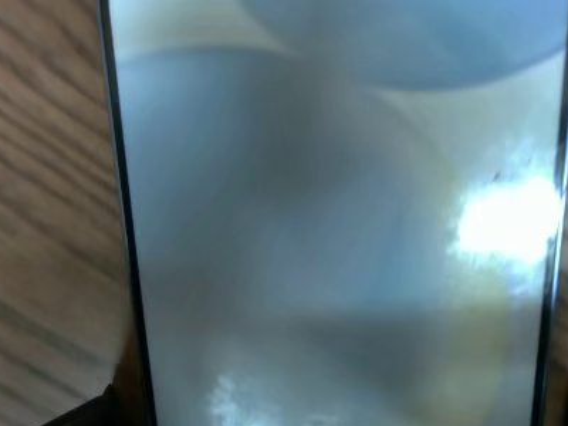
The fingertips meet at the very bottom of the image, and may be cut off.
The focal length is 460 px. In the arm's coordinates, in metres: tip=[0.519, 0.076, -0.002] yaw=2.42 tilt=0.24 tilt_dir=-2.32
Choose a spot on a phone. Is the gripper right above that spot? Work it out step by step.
Phone: pixel (341, 128)
Spot straight below the gripper: (343, 419)
Error right in the picture ≈ -0.001 m
Error up in the picture ≈ 0.058 m
Picture right, in the arm's axes = (cos(yaw), sin(yaw)) = (cos(2.42), sin(2.42)) = (-0.751, 0.661)
Picture up, in the arm's axes = (-sin(yaw), cos(yaw)) = (-0.661, -0.751)
Move = error right * picture right + error up * picture up = -0.001 * (-0.751, 0.661) + 0.058 * (-0.661, -0.751) = (-0.038, -0.044) m
Goal = tip + move = (0.519, 0.076) + (-0.038, -0.044) = (0.481, 0.032) m
Distance to move = sqrt((-0.038)^2 + (-0.044)^2) = 0.058 m
Lined up (within 0.02 m)? 0.058 >= 0.02, so no
